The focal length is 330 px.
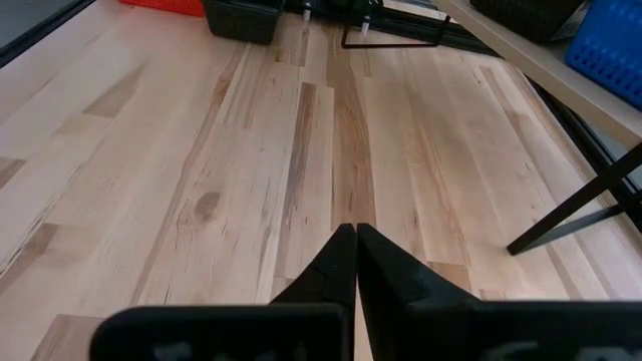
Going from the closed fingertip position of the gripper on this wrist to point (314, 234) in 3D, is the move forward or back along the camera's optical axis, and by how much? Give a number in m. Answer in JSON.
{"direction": "forward", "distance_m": 0.177}

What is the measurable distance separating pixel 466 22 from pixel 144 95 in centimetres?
34.5

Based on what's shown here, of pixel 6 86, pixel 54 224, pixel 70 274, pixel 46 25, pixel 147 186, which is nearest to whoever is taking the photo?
pixel 70 274

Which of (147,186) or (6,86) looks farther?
(6,86)

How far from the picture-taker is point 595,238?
35.3 cm

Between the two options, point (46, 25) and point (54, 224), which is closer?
point (54, 224)

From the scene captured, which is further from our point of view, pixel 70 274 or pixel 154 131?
pixel 154 131

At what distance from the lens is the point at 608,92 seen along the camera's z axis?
0.803 ft

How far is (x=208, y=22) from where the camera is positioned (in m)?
0.460

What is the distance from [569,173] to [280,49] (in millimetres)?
436

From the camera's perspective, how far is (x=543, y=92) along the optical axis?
566 millimetres

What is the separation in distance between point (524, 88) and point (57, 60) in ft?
2.248

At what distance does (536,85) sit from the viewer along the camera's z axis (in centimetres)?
58.1

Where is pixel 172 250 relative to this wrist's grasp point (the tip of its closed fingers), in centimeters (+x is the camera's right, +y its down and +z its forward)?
(-13.0, 3.4, 14.1)

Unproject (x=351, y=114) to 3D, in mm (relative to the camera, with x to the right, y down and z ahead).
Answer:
(30, -85, 413)

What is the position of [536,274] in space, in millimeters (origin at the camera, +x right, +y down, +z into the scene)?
(196, 87, 305)

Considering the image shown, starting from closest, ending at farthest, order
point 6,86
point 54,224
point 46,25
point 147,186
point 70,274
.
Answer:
1. point 70,274
2. point 54,224
3. point 147,186
4. point 6,86
5. point 46,25

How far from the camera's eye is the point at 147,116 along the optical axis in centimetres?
34.0

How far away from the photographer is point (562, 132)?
49.1cm

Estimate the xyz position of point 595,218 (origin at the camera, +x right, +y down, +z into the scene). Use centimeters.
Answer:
(31.0, 4.2, 37.5)

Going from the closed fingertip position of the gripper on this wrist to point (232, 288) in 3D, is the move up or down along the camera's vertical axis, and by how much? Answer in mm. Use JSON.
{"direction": "down", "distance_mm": 60}

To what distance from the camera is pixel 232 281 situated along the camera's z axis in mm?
244

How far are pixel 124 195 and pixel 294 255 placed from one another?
0.152 m

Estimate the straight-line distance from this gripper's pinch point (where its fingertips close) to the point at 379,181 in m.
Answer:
0.242

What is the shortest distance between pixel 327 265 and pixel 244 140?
29.1cm

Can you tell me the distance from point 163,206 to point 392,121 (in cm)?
28.4

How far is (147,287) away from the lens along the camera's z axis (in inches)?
9.00
